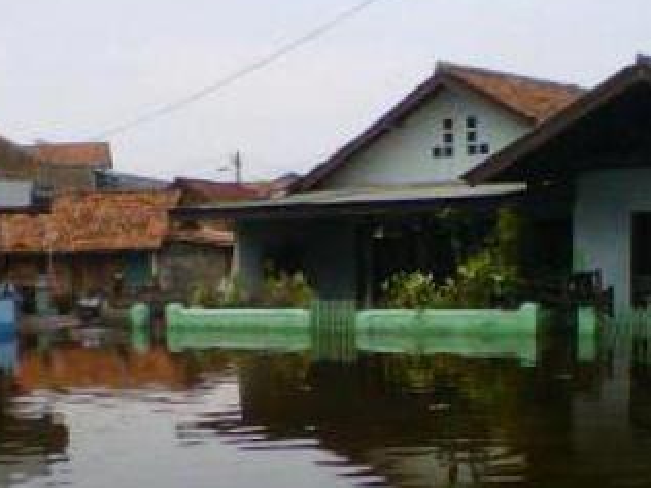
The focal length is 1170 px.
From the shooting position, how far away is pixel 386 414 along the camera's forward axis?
1275cm

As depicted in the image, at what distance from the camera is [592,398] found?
13.7 meters

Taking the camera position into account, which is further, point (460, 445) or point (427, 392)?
point (427, 392)

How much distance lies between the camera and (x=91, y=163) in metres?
54.9

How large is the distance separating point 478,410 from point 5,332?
16331 mm

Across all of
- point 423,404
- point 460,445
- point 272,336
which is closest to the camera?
point 460,445

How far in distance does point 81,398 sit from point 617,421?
6.79 metres

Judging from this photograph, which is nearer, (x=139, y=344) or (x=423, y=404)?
(x=423, y=404)

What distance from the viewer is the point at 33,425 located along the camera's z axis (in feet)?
40.9

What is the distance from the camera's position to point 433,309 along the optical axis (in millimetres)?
23417

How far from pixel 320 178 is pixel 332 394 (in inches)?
622

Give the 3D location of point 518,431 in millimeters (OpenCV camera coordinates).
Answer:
(1876, 1831, 11427)

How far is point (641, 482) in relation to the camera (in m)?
8.91

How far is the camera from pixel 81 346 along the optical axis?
24.2m

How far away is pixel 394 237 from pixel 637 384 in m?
13.8

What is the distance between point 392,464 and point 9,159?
4461 centimetres

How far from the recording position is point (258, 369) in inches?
711

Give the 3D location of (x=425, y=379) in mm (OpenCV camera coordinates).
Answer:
(1367, 1867, 16026)

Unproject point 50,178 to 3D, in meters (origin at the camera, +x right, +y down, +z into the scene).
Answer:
(-12.42, -2.98, 52.23)

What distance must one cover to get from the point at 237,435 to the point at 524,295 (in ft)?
41.8

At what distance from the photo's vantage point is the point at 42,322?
3203cm

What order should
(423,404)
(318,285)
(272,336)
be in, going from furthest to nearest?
(318,285) → (272,336) → (423,404)

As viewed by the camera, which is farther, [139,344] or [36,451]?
[139,344]
